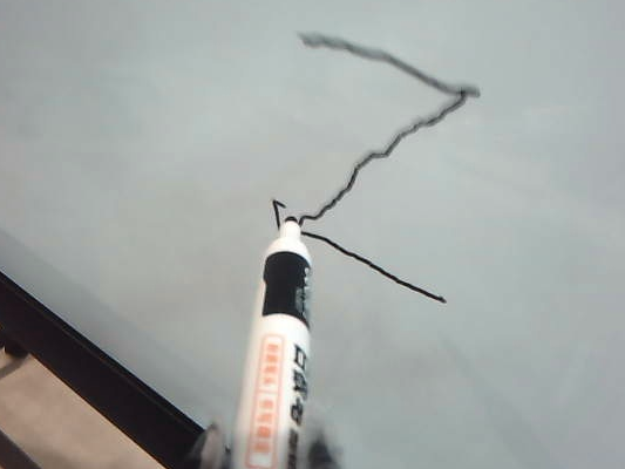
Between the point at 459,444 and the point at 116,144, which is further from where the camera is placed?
the point at 116,144

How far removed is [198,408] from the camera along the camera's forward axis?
0.374 metres

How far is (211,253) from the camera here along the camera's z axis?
1.004ft

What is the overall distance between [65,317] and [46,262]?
0.049 meters

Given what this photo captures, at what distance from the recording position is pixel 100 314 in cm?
40.1

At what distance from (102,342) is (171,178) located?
0.180m

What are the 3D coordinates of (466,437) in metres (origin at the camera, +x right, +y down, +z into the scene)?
(0.071, 0.094, 0.250)

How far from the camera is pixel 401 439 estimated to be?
0.898ft

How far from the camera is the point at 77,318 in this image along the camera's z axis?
0.422 meters

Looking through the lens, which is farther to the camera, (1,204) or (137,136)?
(1,204)

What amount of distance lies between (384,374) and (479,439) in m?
0.051

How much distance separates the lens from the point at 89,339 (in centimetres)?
42.6

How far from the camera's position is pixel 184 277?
1.075ft

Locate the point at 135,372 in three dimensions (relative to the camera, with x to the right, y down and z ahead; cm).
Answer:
(-13.3, 10.4, 40.5)

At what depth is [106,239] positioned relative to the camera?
0.360 m

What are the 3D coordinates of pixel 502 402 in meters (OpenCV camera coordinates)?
(0.082, 0.073, 0.233)

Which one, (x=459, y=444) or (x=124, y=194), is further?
(x=124, y=194)

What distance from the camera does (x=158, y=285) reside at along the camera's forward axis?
0.347 m

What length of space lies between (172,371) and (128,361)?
5.1 cm

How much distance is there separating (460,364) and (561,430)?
4.7 centimetres

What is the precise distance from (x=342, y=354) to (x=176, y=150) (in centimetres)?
14.3

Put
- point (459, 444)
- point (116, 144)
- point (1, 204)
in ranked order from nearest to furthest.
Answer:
point (459, 444) → point (116, 144) → point (1, 204)

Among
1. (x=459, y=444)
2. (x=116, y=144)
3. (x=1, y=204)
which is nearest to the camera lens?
(x=459, y=444)
